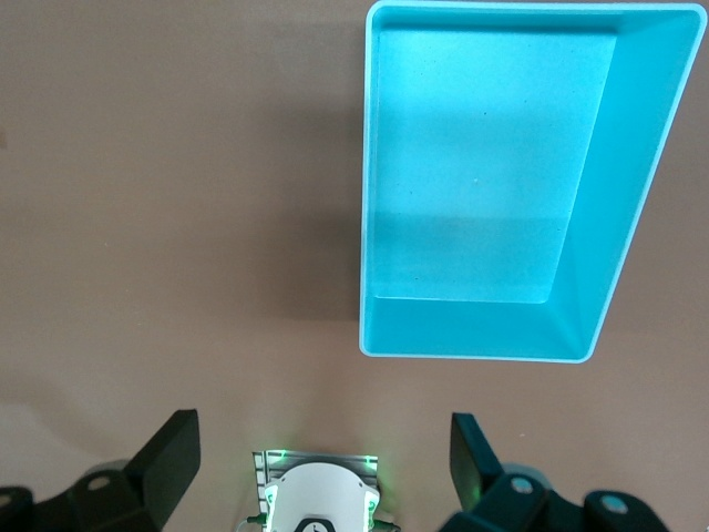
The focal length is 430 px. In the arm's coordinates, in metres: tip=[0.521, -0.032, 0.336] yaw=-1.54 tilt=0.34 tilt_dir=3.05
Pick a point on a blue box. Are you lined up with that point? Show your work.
Blue box: pixel (517, 119)
Where the gripper would land: (356, 186)
Error right in the picture ~ 0.164 m
Error up in the picture ~ 0.069 m
Picture right, in the arm's axes = (cos(yaw), sin(yaw)) = (cos(-1.54), sin(-1.54)) = (0.031, -1.000)
Picture up, in the arm's axes = (-sin(yaw), cos(yaw)) = (1.000, 0.031)
Move = error right * picture right + error up * picture up = 0.164 * (0.031, -1.000) + 0.069 * (1.000, 0.031) = (0.074, -0.162) m
New position = tip + move = (0.521, -0.032) + (0.074, -0.162) = (0.595, -0.194) m
Distance to move = sqrt(0.074**2 + (-0.162)**2) = 0.178 m
Lined up (within 0.02 m)? 0.178 >= 0.02, so no
